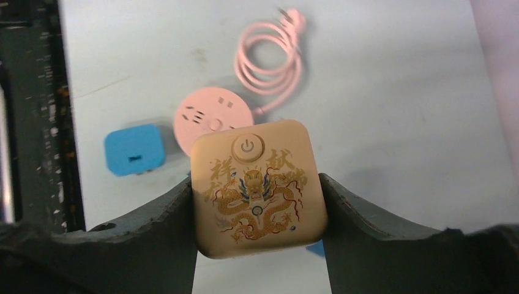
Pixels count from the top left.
What's the minimum gripper opening that fits around the blue cube socket @ x=134, y=146?
A: 6 cm B: 4 cm
A
